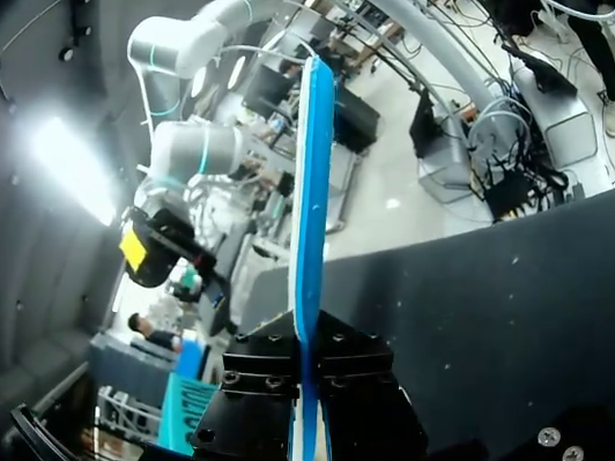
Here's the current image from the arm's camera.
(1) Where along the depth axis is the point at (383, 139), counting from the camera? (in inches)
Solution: About 75.7in.
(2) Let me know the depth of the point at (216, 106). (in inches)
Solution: About 188.1in.
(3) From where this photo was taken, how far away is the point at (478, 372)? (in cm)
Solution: About 12.6cm.
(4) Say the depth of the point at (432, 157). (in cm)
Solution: About 85.7cm.
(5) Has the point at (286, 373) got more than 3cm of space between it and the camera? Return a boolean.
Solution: True
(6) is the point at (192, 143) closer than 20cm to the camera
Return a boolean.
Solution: False
